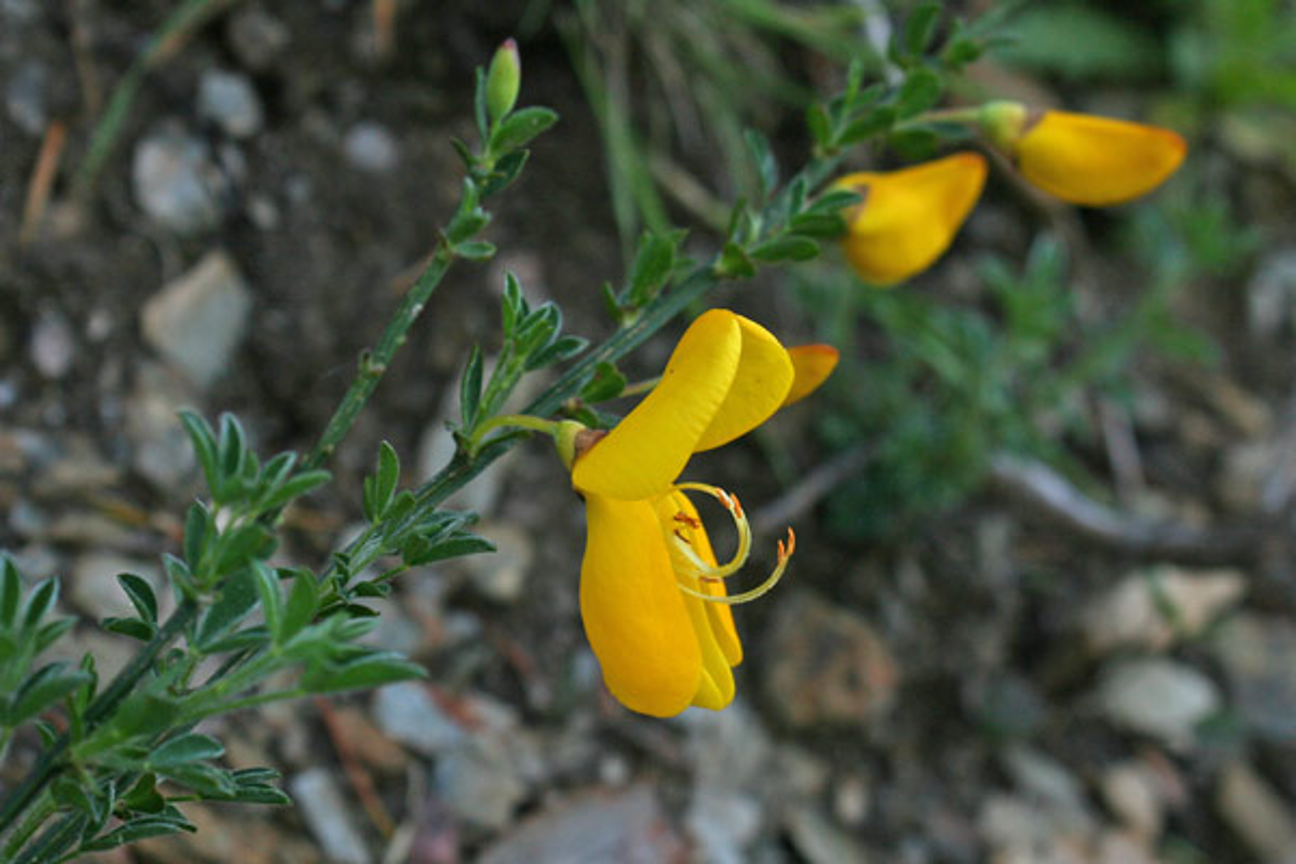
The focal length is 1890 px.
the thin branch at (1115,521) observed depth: 29.1 cm
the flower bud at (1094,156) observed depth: 17.8 cm
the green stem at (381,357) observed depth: 13.9 cm
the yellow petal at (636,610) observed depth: 13.6 cm
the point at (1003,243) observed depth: 34.4 cm
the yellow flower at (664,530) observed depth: 14.2 cm
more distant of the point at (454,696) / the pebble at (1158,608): the pebble at (1158,608)
